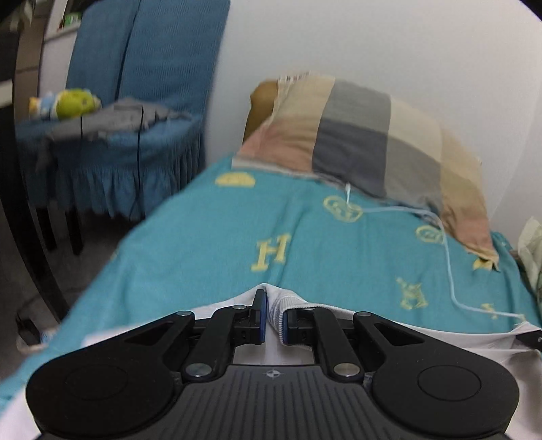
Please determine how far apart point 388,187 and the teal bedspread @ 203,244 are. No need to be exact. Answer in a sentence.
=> I'd say 0.42 meters.
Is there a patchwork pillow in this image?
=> yes
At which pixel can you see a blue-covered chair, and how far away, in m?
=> 164,62, 0.66 meters
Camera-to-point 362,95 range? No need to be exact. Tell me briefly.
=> 0.56 meters.
